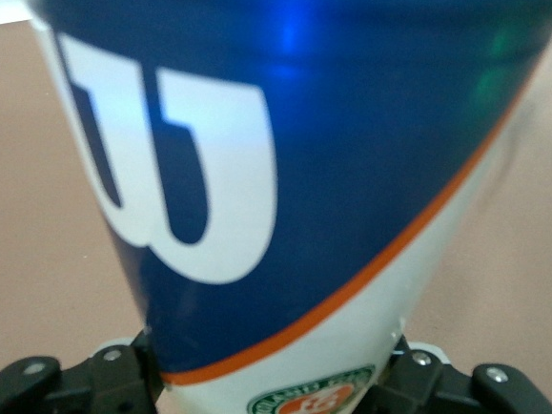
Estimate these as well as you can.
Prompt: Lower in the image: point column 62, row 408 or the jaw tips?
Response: Point column 62, row 408.

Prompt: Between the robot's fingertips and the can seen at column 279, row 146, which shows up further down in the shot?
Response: The robot's fingertips.

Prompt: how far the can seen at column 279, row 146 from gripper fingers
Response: About 0.128m.

